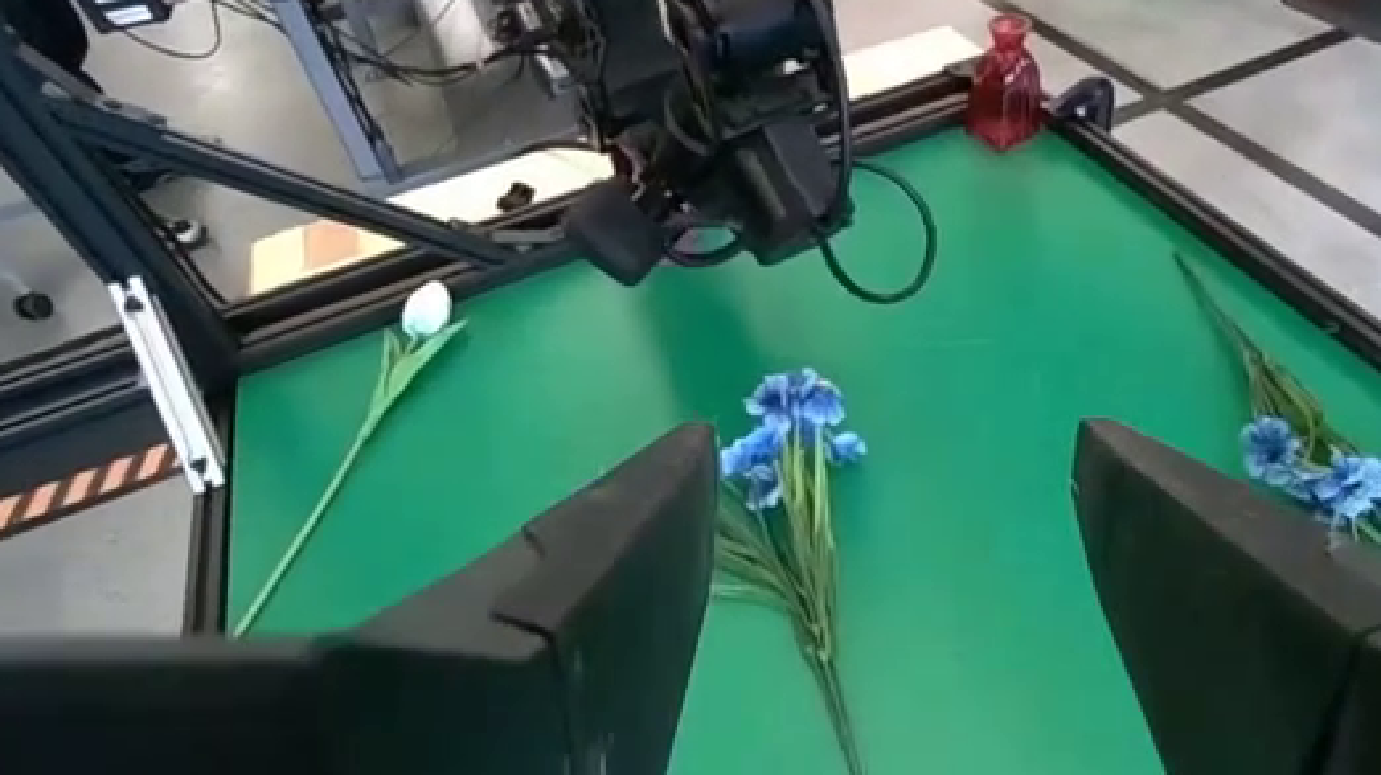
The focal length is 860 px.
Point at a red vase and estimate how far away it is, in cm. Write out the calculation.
Location: (1004, 104)
Opposite edges: (1004, 17), (1004, 149)
Apparent span = 149 - 17 = 132 px
Real span: about 11.5 cm
Distance = focal length * real span / apparent span = 860 * 11.5 / 132 = 74.9 cm
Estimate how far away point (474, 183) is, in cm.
81.5
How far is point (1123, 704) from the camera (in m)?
0.427
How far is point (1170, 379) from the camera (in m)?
0.578
